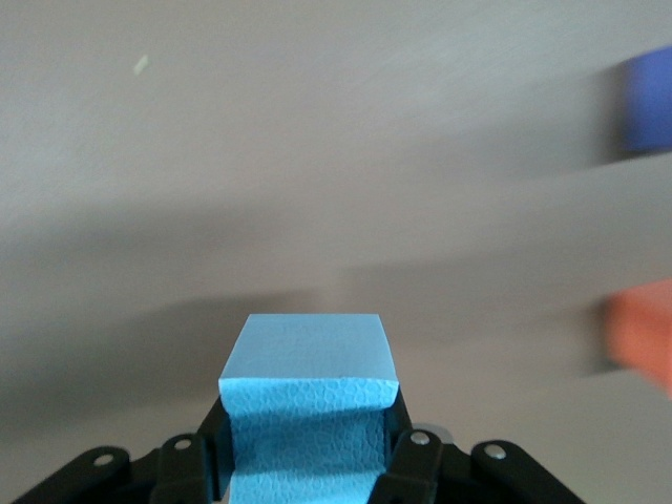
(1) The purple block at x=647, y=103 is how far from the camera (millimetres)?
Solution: 258 millimetres
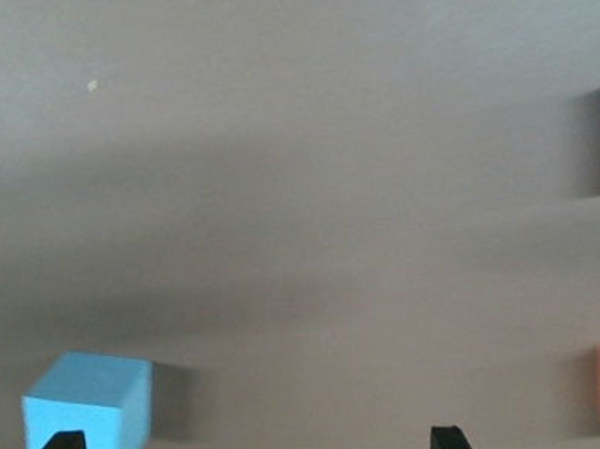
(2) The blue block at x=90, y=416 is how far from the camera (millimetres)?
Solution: 331 millimetres
